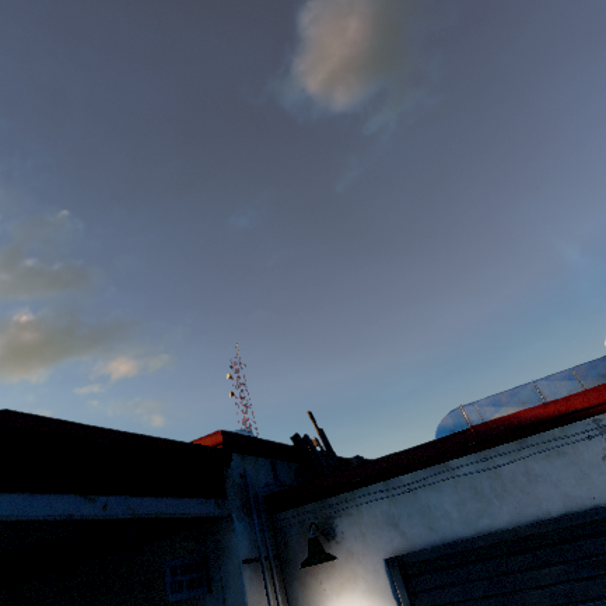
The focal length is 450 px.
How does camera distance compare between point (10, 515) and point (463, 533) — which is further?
point (463, 533)

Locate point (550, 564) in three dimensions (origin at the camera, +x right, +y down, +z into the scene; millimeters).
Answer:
(2483, 2684, 4958)

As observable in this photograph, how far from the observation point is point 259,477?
6.43m

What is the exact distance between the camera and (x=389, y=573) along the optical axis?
5.43 metres

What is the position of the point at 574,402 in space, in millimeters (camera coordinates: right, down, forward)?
(2834, 1058, 5147)

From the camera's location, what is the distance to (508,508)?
5.13 metres

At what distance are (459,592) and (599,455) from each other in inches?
82.4

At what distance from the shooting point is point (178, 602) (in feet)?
17.8

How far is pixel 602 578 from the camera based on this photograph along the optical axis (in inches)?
187

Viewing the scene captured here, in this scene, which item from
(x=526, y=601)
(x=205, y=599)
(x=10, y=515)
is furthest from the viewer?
(x=205, y=599)

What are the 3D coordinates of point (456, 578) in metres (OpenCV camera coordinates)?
(1.65, 3.06, 5.24)

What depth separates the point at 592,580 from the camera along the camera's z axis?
188 inches

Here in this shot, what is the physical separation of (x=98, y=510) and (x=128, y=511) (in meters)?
0.35

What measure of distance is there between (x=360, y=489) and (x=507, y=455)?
69.7 inches

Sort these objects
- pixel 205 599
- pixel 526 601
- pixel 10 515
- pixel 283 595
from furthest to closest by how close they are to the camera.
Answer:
pixel 283 595, pixel 205 599, pixel 526 601, pixel 10 515

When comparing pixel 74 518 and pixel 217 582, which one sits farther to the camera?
pixel 217 582

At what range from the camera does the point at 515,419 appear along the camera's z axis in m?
5.32

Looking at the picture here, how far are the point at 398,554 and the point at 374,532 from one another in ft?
1.12

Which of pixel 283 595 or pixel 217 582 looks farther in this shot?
pixel 283 595

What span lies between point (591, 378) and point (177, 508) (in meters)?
5.46

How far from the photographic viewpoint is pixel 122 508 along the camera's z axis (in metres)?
4.09

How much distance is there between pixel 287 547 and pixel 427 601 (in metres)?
1.75

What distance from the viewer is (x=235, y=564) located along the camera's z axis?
5279 millimetres
